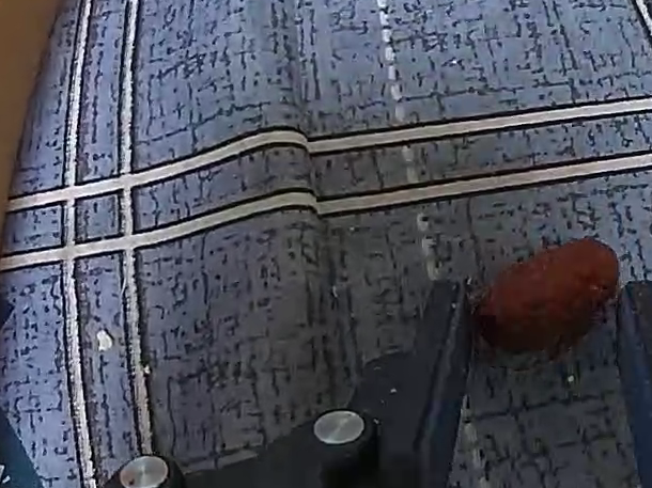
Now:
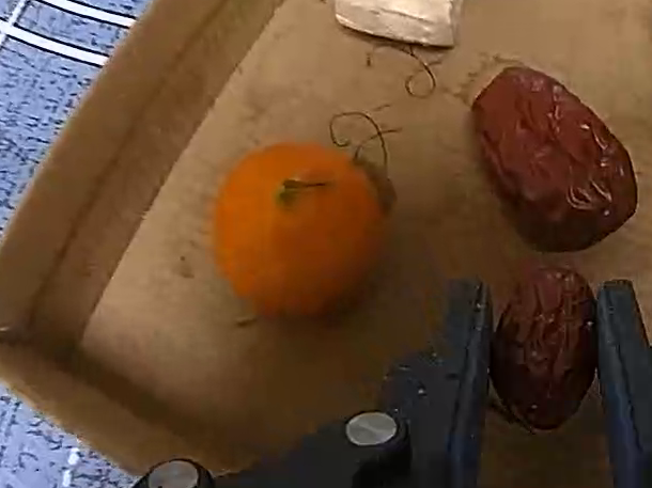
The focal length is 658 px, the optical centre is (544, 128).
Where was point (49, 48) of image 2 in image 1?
out of view
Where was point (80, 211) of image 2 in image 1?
out of view
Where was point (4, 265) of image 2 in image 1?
out of view
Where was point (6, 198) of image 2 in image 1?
out of view
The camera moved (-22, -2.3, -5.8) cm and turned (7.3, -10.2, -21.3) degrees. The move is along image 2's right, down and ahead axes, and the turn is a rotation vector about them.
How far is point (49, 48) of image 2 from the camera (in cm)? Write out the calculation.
Same point in image 1: out of view, so can't triangulate
Estimated depth ≈ 14.8 cm
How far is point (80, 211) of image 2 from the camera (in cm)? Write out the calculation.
Same point in image 1: out of view, so can't triangulate
Estimated depth ≈ 11.2 cm
